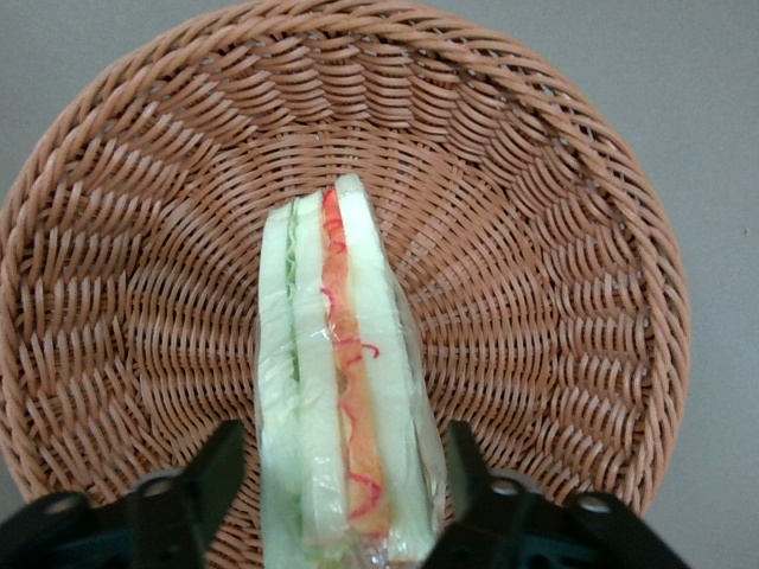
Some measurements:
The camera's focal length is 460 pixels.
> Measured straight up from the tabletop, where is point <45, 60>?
0.0 centimetres
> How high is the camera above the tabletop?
23.8 centimetres
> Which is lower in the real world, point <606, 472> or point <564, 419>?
point <564, 419>
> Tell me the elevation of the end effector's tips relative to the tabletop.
8.4 centimetres
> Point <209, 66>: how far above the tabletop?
4.9 centimetres
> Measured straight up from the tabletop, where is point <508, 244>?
1.5 centimetres
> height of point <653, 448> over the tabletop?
6.1 centimetres
